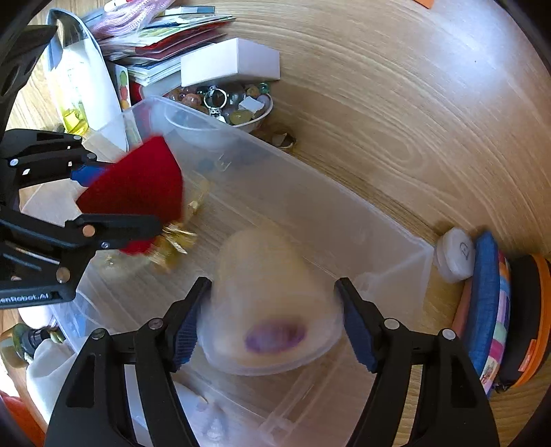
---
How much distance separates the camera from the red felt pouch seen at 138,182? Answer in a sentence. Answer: The red felt pouch seen at 138,182 lies at roughly 11.4cm from the camera.
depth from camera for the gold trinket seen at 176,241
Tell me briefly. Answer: The depth of the gold trinket seen at 176,241 is 13.3cm.
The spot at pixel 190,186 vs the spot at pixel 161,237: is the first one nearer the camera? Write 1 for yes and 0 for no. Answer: 0
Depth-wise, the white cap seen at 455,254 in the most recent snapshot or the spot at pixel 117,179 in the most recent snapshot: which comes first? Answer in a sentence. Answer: Of the white cap seen at 455,254 in the most recent snapshot and the spot at pixel 117,179 in the most recent snapshot, the one in front from the camera's view is the spot at pixel 117,179 in the most recent snapshot.
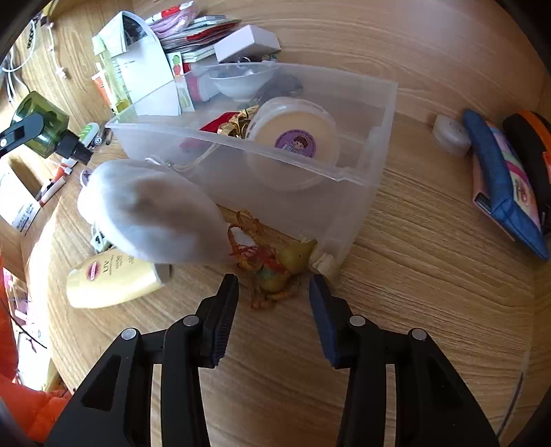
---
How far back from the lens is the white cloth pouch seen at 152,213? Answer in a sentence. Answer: Judging by eye, the white cloth pouch seen at 152,213 is 8.7cm from the camera.
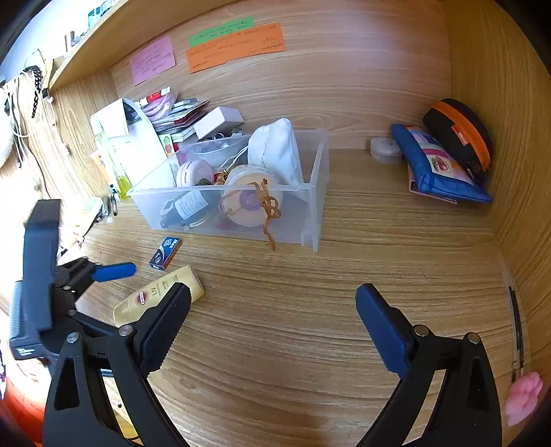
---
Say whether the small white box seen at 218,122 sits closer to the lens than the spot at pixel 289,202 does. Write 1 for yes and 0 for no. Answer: 0
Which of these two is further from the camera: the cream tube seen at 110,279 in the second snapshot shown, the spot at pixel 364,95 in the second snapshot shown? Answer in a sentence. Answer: Between the spot at pixel 364,95 in the second snapshot shown and the cream tube seen at 110,279 in the second snapshot shown, the one that lies farther from the camera is the spot at pixel 364,95 in the second snapshot shown.
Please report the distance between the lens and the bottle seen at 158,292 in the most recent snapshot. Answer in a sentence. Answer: The camera's distance to the bottle seen at 158,292 in the most recent snapshot comes out to 17.4cm.
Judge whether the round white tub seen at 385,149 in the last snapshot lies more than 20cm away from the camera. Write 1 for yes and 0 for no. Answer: 1
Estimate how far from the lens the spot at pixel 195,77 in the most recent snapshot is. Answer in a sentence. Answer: The image puts the spot at pixel 195,77 in the most recent snapshot at a depth of 35.0cm.
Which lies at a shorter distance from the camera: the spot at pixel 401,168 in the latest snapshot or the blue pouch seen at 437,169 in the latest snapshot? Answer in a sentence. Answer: The spot at pixel 401,168 in the latest snapshot and the blue pouch seen at 437,169 in the latest snapshot differ in depth, and the closer of them is the blue pouch seen at 437,169 in the latest snapshot.
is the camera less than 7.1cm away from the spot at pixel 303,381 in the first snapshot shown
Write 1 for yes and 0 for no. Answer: 0
